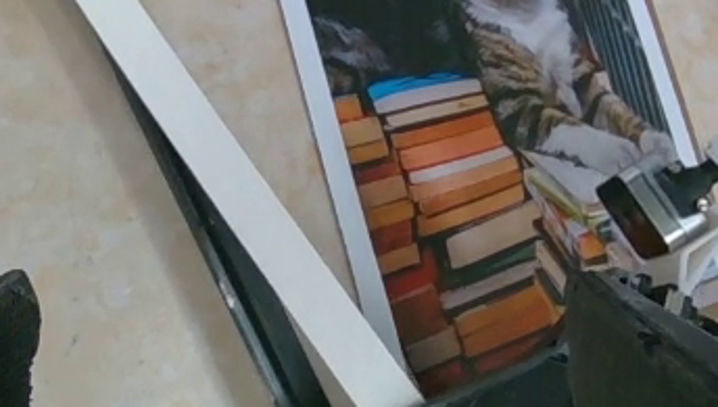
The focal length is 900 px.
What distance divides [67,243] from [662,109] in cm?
43.0

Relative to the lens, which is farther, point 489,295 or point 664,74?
point 664,74

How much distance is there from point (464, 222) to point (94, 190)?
220mm

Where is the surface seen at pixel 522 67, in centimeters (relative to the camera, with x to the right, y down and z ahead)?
(10.5, -8.8, 59.1)

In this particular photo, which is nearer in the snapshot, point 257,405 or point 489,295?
point 257,405

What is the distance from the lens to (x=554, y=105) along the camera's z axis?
1.964ft

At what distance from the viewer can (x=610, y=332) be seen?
12.8 centimetres

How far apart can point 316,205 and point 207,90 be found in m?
0.085

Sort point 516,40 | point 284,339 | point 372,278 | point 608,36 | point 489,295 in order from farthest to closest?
1. point 608,36
2. point 516,40
3. point 489,295
4. point 372,278
5. point 284,339

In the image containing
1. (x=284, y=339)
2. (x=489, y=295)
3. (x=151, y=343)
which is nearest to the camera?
(x=151, y=343)

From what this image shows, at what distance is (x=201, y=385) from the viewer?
438mm

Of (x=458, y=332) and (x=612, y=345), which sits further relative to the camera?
(x=458, y=332)

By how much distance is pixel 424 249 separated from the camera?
0.521 m

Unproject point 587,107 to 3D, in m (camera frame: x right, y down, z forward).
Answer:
(0.152, -0.065, 0.613)

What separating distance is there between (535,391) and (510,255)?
17.6 centimetres

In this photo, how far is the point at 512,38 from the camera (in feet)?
1.945

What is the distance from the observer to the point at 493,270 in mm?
543

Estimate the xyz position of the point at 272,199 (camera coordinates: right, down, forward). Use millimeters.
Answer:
(-44, -2, 448)

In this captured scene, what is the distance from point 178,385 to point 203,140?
12.1 centimetres

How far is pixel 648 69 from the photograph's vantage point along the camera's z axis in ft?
2.143

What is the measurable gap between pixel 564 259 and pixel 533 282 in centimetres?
3.1

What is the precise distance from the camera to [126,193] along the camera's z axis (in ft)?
1.440

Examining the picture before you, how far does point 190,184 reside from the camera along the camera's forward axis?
45.4cm
